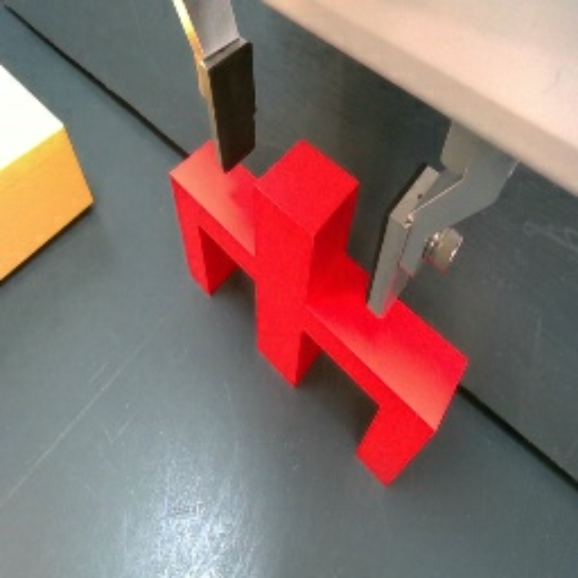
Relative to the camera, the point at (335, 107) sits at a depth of 225 mm.
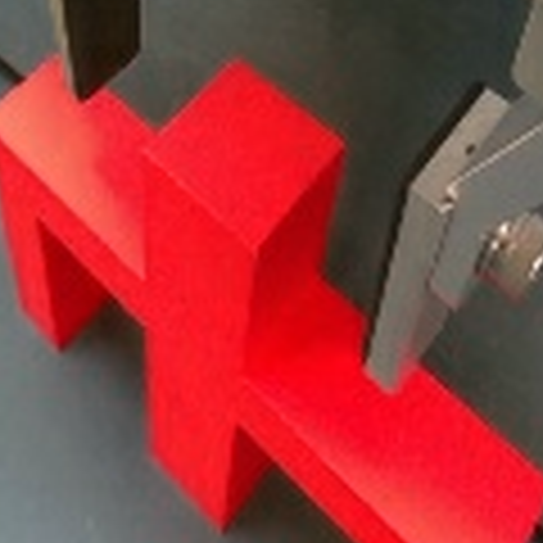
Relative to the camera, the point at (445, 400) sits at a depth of 164 mm.
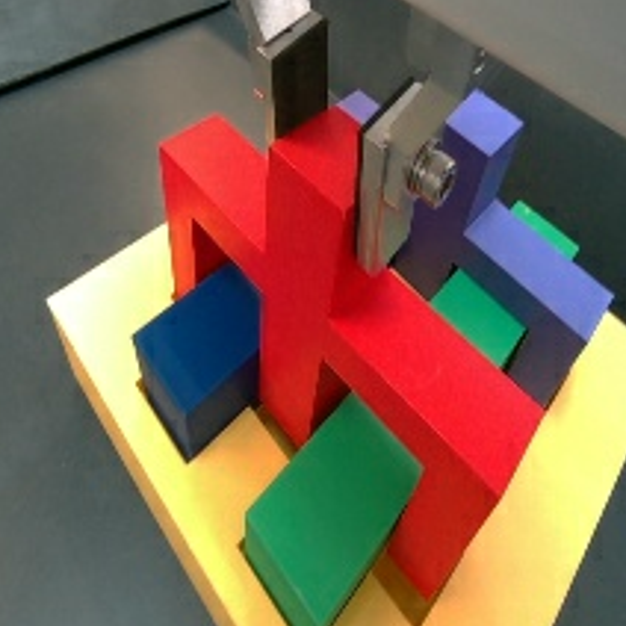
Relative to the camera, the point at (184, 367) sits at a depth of 181 mm.
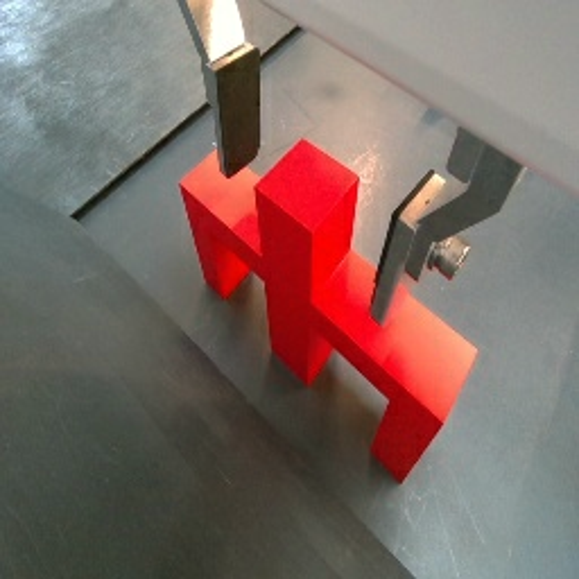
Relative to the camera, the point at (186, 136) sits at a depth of 321 mm.
